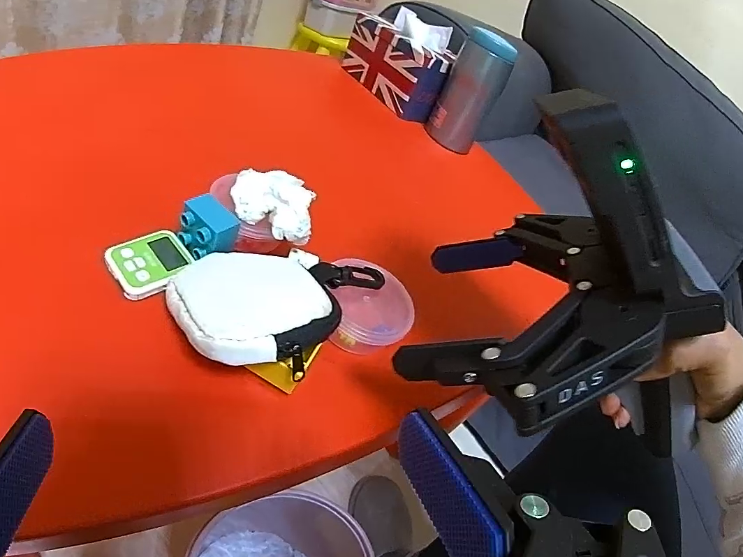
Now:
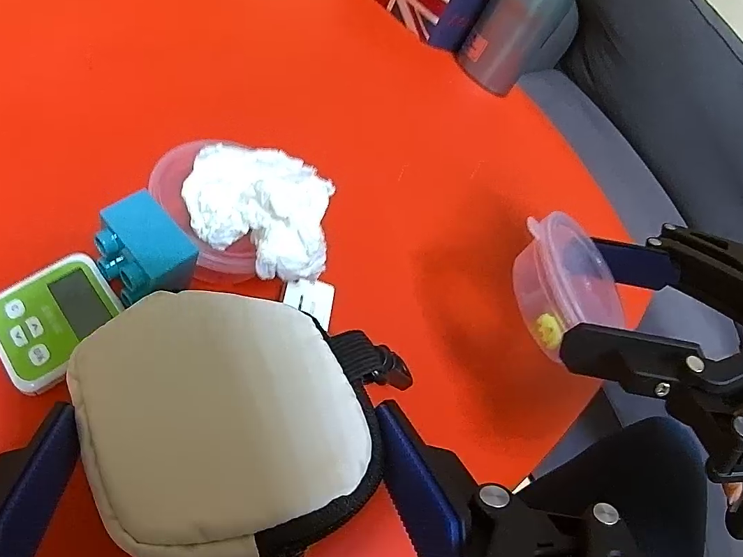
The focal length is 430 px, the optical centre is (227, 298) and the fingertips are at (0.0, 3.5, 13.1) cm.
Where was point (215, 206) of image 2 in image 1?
[248, 200]
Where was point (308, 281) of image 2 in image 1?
[303, 251]
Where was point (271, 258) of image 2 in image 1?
[280, 225]
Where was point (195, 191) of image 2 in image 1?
[237, 193]
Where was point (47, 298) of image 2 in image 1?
[147, 249]
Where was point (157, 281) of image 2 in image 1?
[219, 237]
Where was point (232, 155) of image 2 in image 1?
[257, 174]
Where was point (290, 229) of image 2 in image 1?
[290, 208]
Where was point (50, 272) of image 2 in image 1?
[149, 237]
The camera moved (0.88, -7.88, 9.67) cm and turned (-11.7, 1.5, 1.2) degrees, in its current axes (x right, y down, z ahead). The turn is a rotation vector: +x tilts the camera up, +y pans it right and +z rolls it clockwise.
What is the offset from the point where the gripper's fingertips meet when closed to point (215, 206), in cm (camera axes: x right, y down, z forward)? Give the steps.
In image 1: (248, 200)
Lens distortion: small
Corrected for the turn = (248, 200) rotated by (11.7, -1.5, -1.2) degrees = (235, 101)
Parallax in y = 101 - 206 = -105 px
Pixels from centre = 101 - 298 = -197 px
Depth = (focal length · move down - pixels from centre · move ahead) / parallax = (430 · (-7.88) - (-197) · 9.67) / (-105) = (-3388.4 - (-1904.99)) / (-105) = -1483.41 / (-105) = 14.1 cm
Right of the camera = (x - centre x) · depth / focal length = (215 - 227) · 14.1 / 430 = -0.4 cm
Down from the camera = (y - centre y) · depth / focal length = (206 - 298) · 14.1 / 430 = -3.0 cm
From the fingertips = (right, down, depth) - fingertips = (-0.4, -3.0, 14.1) - (0.0, 3.5, 13.1) = (-0.4, -6.5, 1.0) cm
Between the fingers? no
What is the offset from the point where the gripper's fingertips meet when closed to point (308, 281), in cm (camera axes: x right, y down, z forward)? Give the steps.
In image 1: (303, 251)
Lens distortion: small
Corrected for the turn = (303, 251) rotated by (11.7, -1.5, -1.2) degrees = (293, 158)
Parallax in y = 158 - 281 = -123 px
Pixels from centre = 158 - 298 = -140 px
Depth = (focal length · move down - pixels from centre · move ahead) / parallax = (430 · (-7.88) - (-140) · 9.67) / (-123) = (-3388.4 - (-1353.8)) / (-123) = -2034.6 / (-123) = 16.5 cm
Right of the camera = (x - centre x) · depth / focal length = (308 - 227) · 16.5 / 430 = 3.1 cm
Down from the camera = (y - centre y) · depth / focal length = (281 - 298) · 16.5 / 430 = -0.7 cm
From the fingertips = (right, down, depth) - fingertips = (3.1, -0.7, 16.5) - (0.0, 3.5, 13.1) = (3.1, -4.2, 3.4) cm
Between the fingers? no
